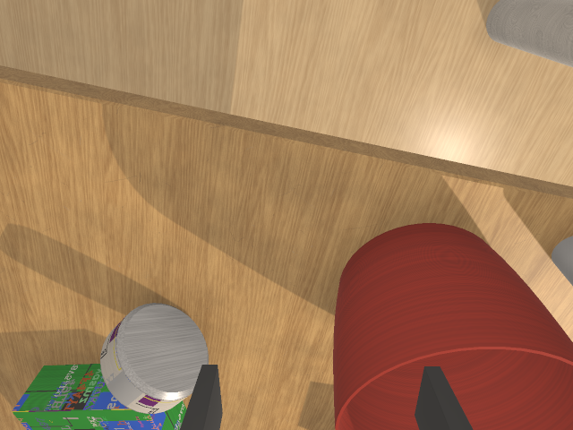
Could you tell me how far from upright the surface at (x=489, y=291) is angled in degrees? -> 2 deg
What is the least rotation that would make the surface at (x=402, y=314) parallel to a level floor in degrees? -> 89 deg
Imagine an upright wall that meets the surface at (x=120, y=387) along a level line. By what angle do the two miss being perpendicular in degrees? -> 24 deg
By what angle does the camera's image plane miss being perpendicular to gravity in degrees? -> 32 deg
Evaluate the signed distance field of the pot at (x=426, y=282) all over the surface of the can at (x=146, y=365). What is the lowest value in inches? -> 4.6 in
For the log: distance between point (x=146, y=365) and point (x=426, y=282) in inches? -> 8.5 in
